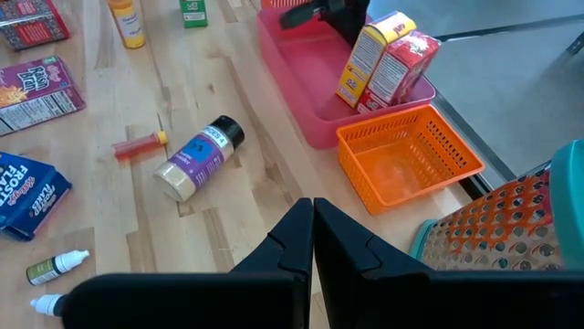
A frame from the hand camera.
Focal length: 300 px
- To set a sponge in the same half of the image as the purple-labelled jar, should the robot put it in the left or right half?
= left
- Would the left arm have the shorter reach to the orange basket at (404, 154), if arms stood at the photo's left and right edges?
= no
